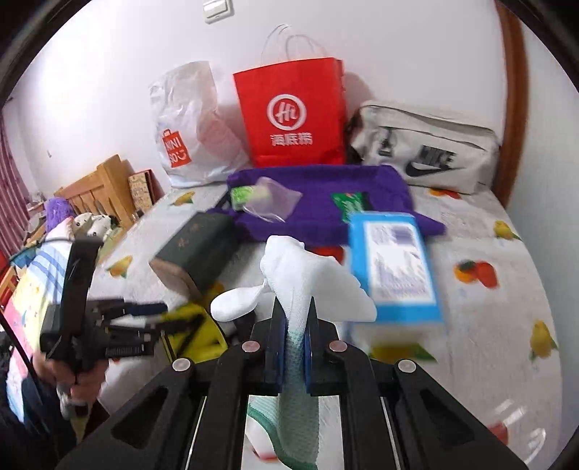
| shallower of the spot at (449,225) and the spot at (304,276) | the spot at (304,276) |
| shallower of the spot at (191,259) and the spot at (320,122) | the spot at (191,259) |
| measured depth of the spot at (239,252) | 34.5 cm |
